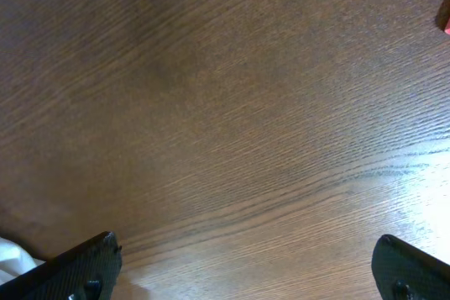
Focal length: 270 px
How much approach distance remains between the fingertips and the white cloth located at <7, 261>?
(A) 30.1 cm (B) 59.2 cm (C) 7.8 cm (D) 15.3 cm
(D) 15.3 cm
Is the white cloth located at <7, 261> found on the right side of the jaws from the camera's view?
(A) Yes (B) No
(B) No
